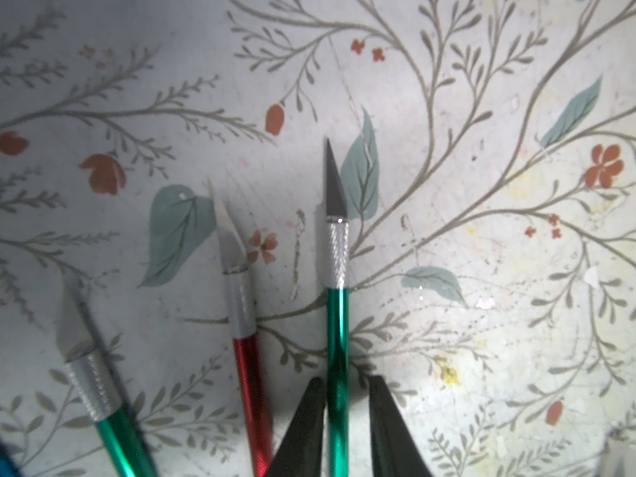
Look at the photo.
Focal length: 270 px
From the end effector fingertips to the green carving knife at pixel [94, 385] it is 7.9 centimeters.
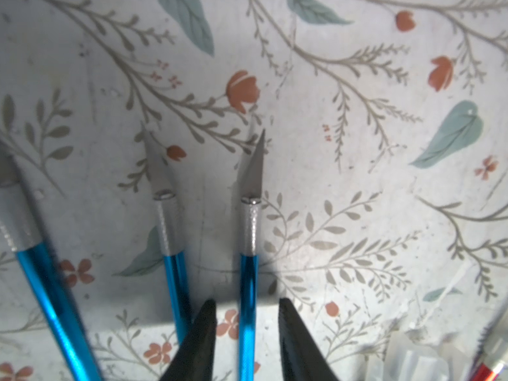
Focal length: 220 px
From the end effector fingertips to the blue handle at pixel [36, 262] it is 7.8 centimeters.
